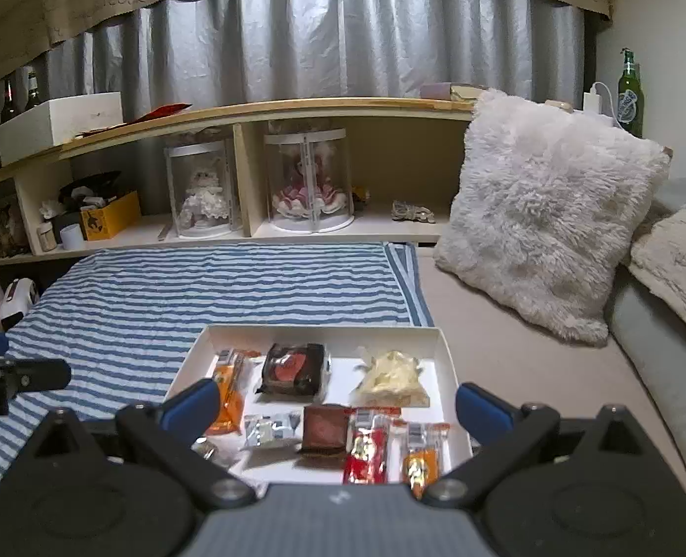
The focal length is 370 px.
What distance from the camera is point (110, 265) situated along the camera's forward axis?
69.5 cm

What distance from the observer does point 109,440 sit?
7.2 cm

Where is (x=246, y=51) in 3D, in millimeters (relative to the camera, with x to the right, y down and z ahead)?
(-263, -632, 851)

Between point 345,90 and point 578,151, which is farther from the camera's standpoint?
point 345,90

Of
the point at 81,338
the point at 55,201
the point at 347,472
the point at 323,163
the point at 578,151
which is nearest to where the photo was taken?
the point at 347,472

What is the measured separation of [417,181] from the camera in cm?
96.2

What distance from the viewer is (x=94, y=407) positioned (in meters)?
0.384

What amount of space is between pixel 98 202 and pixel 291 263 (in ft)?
1.938

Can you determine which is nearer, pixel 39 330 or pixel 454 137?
pixel 39 330

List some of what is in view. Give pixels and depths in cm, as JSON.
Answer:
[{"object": "shallow white cardboard tray", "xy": [443, 354], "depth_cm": 43.2}, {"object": "long orange packet", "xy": [231, 398], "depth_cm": 39.5}, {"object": "small silver-and-blue packet", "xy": [268, 431], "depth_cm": 35.0}, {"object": "fluffy white cushion", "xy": [546, 210], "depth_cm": 49.2}, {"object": "brown square packet", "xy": [325, 431], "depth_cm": 36.6}, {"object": "red packet", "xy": [363, 450], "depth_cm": 32.5}]

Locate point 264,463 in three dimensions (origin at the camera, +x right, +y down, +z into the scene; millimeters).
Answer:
(-82, 192, 343)

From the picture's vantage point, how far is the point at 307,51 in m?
0.858

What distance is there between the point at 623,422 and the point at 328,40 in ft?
3.445

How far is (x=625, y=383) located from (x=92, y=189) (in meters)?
1.318

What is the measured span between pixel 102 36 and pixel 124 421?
1321 millimetres

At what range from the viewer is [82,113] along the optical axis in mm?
702

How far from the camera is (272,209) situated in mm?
863

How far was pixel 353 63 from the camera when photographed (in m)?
0.886
